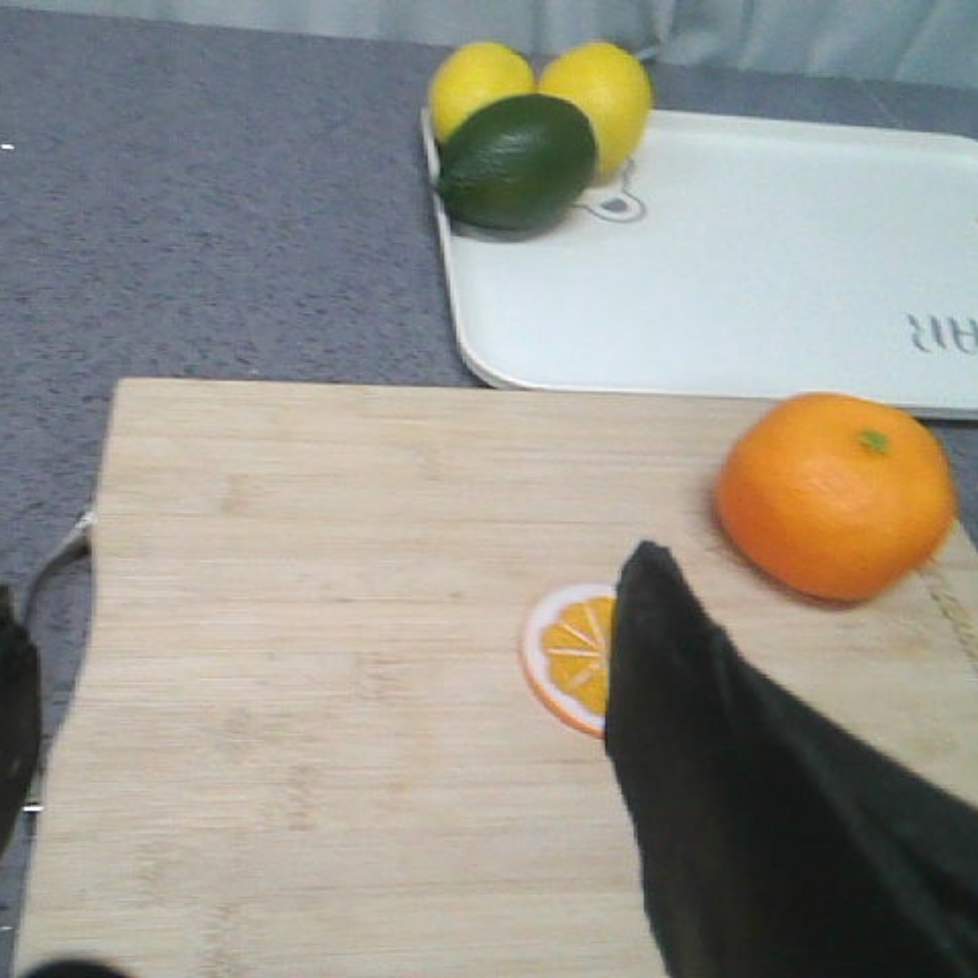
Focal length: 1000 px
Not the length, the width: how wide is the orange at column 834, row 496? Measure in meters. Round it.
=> 0.07
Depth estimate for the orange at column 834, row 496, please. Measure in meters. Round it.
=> 0.33
